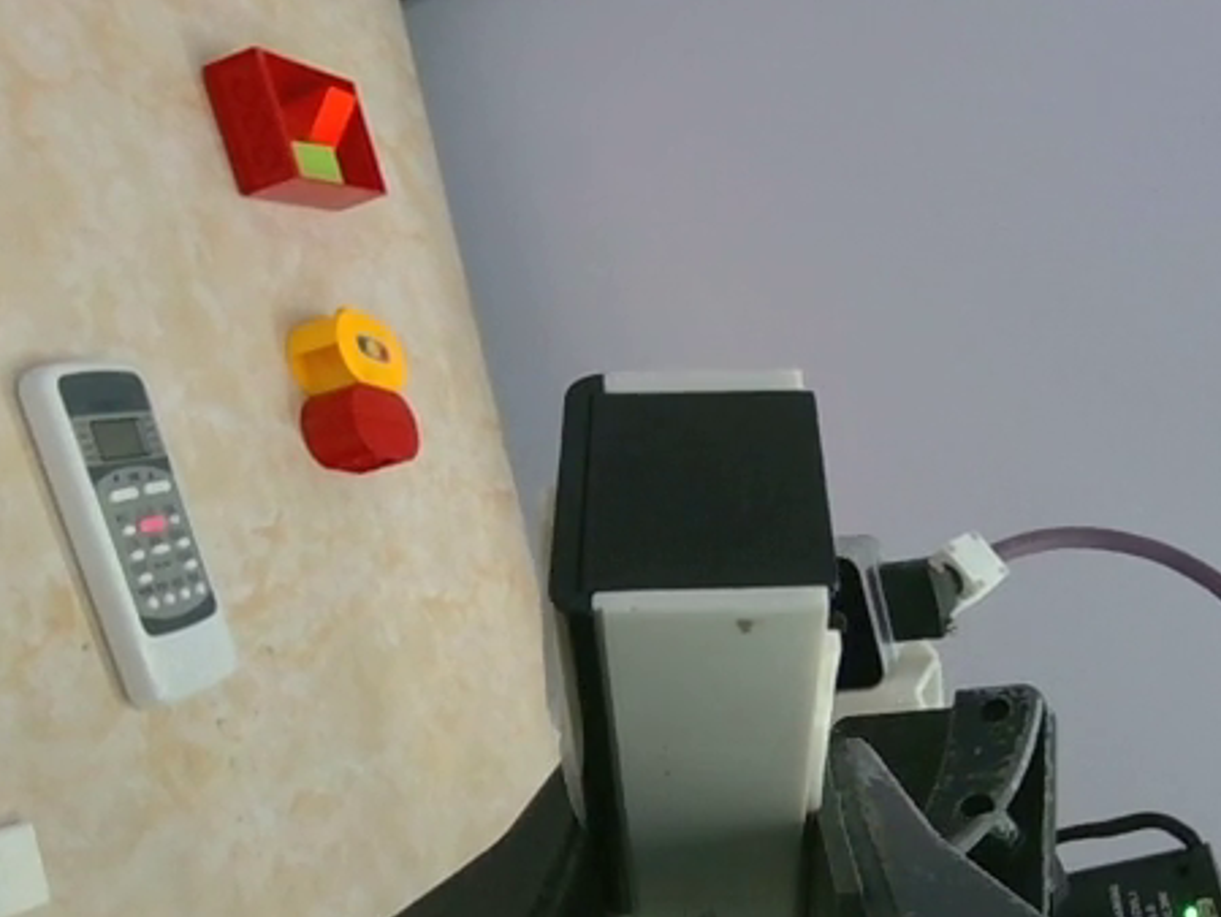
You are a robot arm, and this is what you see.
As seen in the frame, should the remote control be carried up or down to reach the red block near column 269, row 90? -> Up
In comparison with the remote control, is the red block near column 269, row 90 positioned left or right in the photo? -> Right
